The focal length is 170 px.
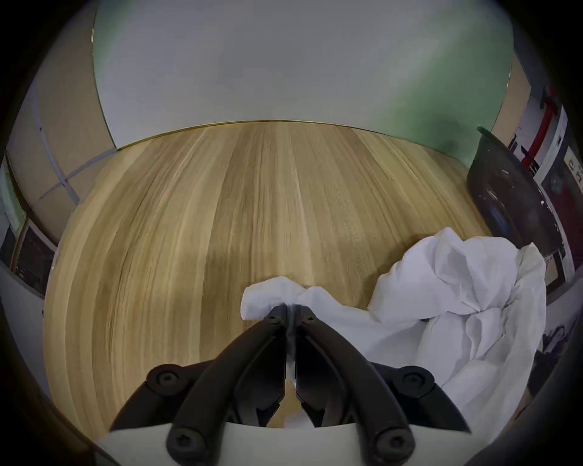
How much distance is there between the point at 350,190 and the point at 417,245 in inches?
4.01

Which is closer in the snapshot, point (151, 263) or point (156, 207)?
point (151, 263)

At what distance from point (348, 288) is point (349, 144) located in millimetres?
255

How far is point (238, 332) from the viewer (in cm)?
10.6

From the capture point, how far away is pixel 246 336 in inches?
2.86

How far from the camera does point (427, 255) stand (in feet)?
0.421

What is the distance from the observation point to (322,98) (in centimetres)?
27.2

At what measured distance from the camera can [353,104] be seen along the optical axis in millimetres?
281

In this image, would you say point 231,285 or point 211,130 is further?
point 211,130

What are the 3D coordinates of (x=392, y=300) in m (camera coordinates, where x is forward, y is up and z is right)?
(0.116, -0.053, 0.080)

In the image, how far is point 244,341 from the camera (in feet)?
0.223

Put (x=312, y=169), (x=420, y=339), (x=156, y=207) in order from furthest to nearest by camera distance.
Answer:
1. (x=312, y=169)
2. (x=156, y=207)
3. (x=420, y=339)

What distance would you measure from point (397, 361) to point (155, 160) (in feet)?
1.352

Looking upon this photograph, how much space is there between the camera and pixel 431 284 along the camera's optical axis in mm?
119

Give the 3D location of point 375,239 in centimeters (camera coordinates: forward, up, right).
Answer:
(16.0, -0.6, 8.3)

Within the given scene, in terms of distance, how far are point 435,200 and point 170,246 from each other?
0.359 m

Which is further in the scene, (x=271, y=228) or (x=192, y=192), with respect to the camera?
(x=192, y=192)

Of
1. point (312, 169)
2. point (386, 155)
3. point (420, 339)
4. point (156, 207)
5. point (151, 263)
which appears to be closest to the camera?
point (420, 339)

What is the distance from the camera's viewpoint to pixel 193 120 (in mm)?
273

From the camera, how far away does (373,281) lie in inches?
5.33

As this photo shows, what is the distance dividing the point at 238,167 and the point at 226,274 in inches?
5.65

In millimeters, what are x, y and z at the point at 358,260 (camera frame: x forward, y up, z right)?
(146, -24, 59)

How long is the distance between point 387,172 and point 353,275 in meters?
0.190
